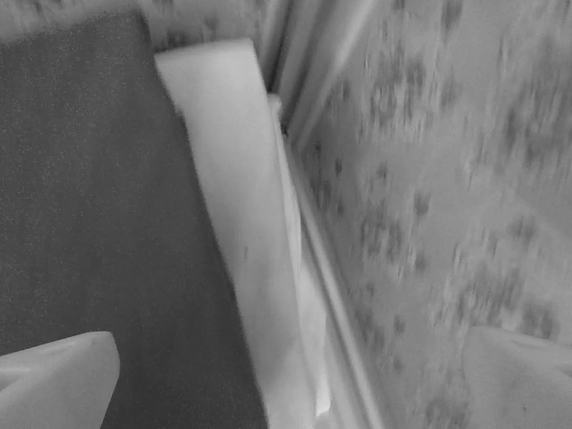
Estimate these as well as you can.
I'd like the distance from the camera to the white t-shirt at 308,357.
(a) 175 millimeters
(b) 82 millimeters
(a) 175 millimeters
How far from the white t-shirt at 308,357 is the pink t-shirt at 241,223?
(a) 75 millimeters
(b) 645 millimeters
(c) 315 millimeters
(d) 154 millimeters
(a) 75 millimeters
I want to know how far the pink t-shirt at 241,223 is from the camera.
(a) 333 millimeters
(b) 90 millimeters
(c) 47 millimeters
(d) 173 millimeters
(d) 173 millimeters
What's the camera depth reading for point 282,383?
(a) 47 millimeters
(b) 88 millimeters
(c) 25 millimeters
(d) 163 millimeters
(d) 163 millimeters
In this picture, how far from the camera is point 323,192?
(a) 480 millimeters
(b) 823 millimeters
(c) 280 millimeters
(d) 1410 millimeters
(c) 280 millimeters
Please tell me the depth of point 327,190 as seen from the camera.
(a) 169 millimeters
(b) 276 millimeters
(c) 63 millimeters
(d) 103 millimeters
(b) 276 millimeters
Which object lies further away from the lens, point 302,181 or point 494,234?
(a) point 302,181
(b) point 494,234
(a) point 302,181
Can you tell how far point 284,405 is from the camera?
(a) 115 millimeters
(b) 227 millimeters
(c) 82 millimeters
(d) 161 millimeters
(d) 161 millimeters
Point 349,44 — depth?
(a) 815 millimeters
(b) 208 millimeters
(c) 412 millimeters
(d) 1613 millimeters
(b) 208 millimeters
